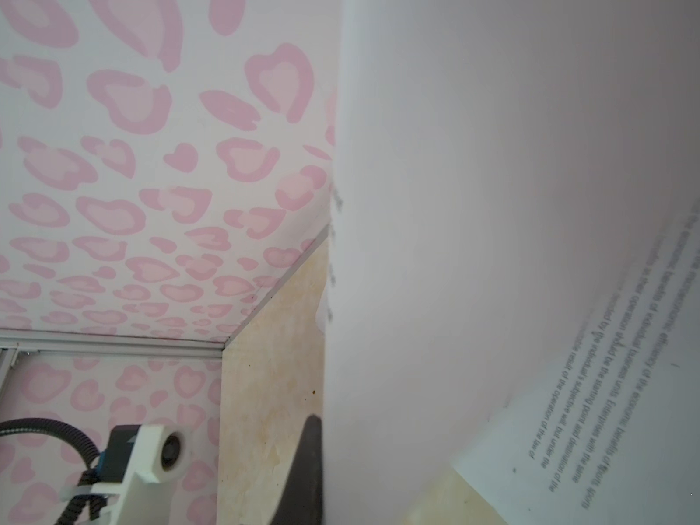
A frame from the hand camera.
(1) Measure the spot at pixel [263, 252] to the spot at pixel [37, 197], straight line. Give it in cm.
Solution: 27.0 cm
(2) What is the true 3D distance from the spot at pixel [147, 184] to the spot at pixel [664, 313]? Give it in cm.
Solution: 41.8 cm
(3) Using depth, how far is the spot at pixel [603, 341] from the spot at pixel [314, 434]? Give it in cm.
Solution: 15.6 cm
